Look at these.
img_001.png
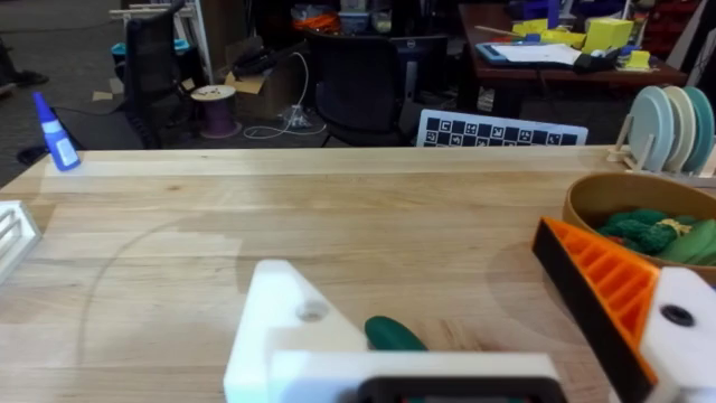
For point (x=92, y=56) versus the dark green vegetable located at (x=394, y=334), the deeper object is point (x=92, y=56).
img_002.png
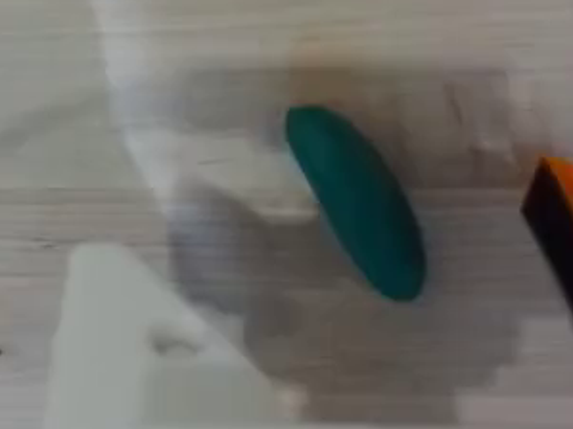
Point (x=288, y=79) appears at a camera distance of 32.0cm.
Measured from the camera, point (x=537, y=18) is 32.2cm away.
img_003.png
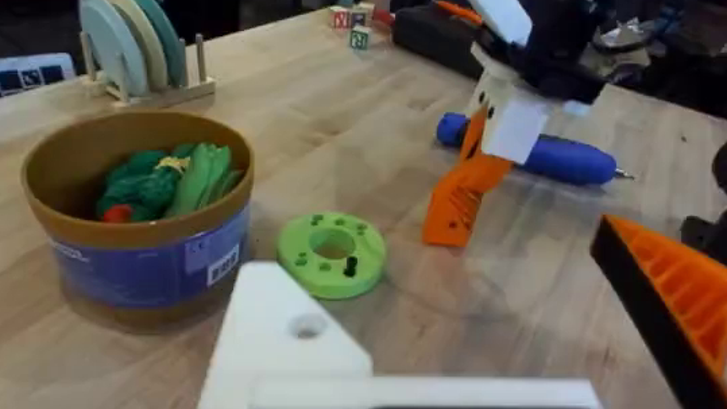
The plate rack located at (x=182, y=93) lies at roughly 59.2cm from the camera.
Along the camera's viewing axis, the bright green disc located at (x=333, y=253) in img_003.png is 41.4cm out.
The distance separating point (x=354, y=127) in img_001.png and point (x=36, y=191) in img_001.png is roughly 136.5cm.
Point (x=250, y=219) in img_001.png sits 50.7cm from the camera.
